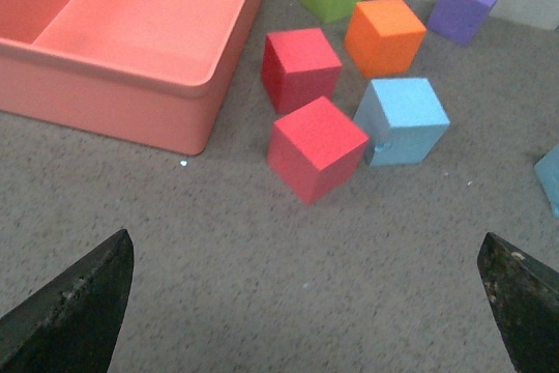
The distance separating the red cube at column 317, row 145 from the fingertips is 23.9 cm.
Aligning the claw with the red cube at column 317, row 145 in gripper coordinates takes 3.3 cm to the right and 8.2 cm down.
